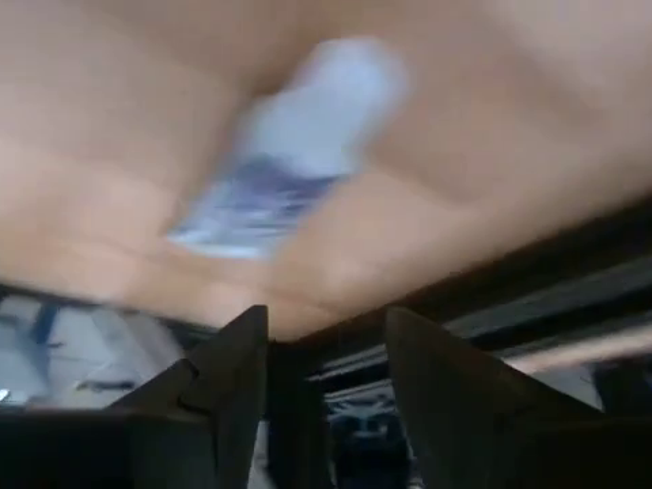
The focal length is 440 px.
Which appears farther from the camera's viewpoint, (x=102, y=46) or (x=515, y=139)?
(x=515, y=139)

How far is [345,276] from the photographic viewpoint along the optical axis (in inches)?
7.31

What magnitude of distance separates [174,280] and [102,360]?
0.050 meters

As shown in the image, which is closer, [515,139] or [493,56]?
[493,56]

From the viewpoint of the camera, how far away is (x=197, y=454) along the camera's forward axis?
0.050 meters

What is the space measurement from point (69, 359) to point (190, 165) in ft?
0.377

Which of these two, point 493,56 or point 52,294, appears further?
point 52,294

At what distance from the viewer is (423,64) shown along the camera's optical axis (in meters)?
0.093

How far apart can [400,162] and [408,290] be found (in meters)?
0.091

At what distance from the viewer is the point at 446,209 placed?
0.143 meters

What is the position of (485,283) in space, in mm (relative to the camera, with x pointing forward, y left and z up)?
(187, -66, -16)

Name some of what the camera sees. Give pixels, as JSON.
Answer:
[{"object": "small white tube", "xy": [285, 162]}]

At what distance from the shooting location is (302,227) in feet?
0.491

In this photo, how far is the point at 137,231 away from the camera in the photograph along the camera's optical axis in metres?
0.149

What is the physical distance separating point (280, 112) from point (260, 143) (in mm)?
12

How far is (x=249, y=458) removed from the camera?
0.275 ft

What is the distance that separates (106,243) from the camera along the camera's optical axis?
0.156 meters

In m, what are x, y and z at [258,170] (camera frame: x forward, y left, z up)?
(0.116, 0.018, 0.020)
